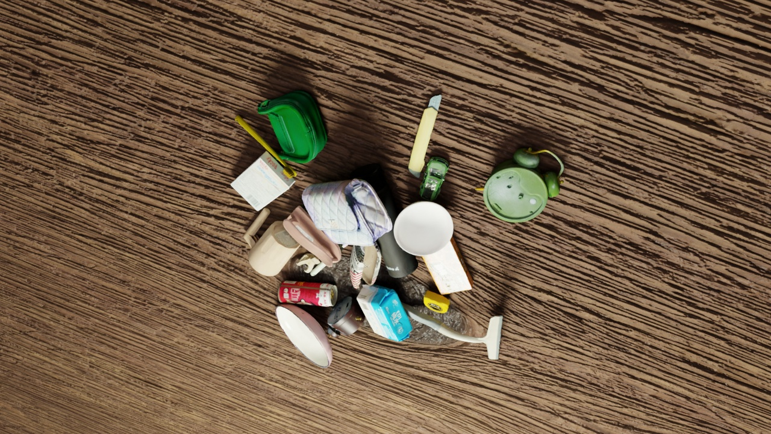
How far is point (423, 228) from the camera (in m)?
1.08
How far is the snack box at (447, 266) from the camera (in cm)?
118.5
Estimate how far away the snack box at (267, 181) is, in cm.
116.5
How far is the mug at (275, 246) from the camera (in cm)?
125.0
